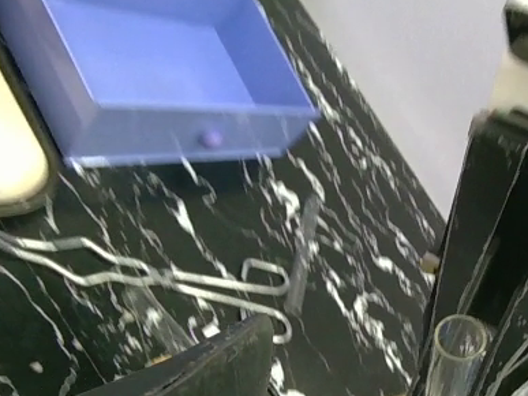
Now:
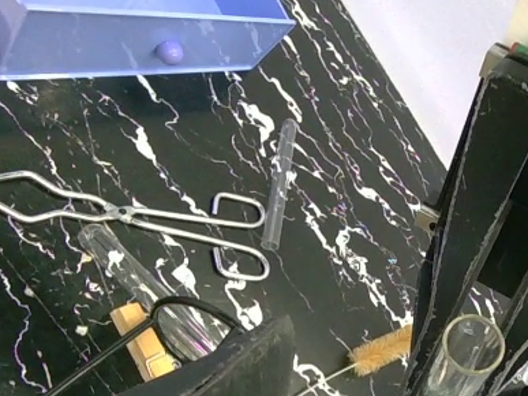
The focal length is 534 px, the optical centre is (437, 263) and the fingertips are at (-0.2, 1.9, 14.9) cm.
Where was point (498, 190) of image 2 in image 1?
[485, 227]
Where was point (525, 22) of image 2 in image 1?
[503, 94]
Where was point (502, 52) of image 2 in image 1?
[484, 116]
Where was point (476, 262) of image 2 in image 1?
[469, 289]
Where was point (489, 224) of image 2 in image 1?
[478, 256]
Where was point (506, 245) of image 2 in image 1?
[499, 284]
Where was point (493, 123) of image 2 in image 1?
[477, 172]
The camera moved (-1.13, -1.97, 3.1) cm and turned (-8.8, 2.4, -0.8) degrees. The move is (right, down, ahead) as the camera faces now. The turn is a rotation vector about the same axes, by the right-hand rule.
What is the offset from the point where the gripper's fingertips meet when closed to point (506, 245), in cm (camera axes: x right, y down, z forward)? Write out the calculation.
In image 1: (499, 284)
Lens distortion: small
Without the rotation = (499, 284) rotated by (8.8, -2.4, 0.8) degrees = (477, 202)
Parallax in y = 202 - 245 = -43 px
Pixels from centre = 202 - 263 = -61 px
Depth = (focal length * move down - pixels from centre * move ahead) / parallax = (534 * (-1.97) - (-61) * 3.1) / (-43) = (-1051.98 - (-189.1)) / (-43) = -862.88 / (-43) = 20.1 cm
Right of the camera = (x - centre x) * depth / focal length = (506 - 437) * 20.1 / 534 = 2.6 cm
Down from the camera = (y - centre y) * depth / focal length = (245 - 263) * 20.1 / 534 = -0.7 cm
Offset = (right, down, depth) - fingertips = (2.6, -0.7, 20.1) - (-0.2, 1.9, 14.9) = (2.8, -2.6, 5.2) cm
Between the fingers? no
